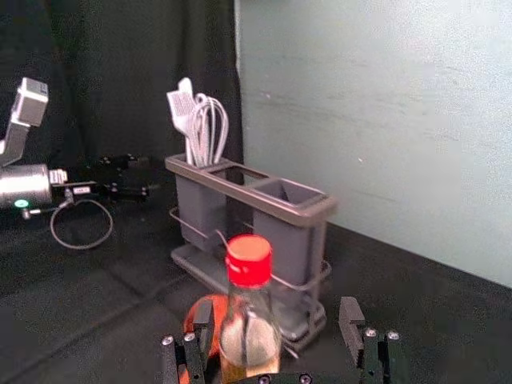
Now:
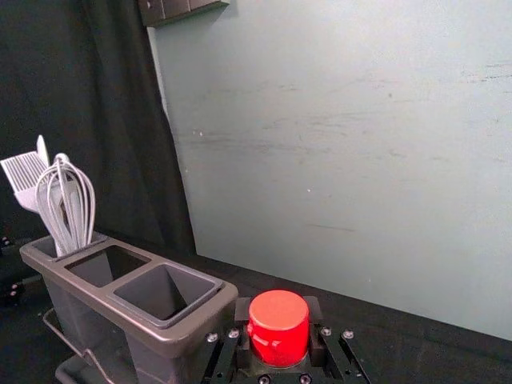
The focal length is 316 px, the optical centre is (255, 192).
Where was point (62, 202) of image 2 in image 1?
[200, 130]
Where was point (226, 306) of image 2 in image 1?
[331, 205]
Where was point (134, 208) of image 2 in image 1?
hidden
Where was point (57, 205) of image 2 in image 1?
[197, 131]
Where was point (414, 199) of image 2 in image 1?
[456, 179]
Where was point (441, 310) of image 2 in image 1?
hidden
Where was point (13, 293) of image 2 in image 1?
[143, 193]
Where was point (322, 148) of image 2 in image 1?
[380, 123]
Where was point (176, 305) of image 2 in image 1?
hidden
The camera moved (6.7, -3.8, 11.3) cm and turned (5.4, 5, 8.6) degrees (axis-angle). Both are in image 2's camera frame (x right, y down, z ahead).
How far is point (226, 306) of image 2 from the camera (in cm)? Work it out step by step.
In image 1: (331, 205)
Lens distortion: small
With the camera's turn undone = (331, 205) rotated by (-5.4, -5, -8.6) degrees = (306, 225)
Parallax in y = 225 - 306 = -81 px
Pixels from centre = 225 - 192 = 33 px
Depth = (focal length * move down - pixels from centre * move ahead) / parallax = (316 * (-3.8) - 33 * 11.3) / (-81) = (-1200.8 - 372.9) / (-81) = -1573.7 / (-81) = 19.4 cm
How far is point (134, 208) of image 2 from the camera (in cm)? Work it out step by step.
In image 1: hidden, so can't triangulate
Estimated depth ~ 95.2 cm
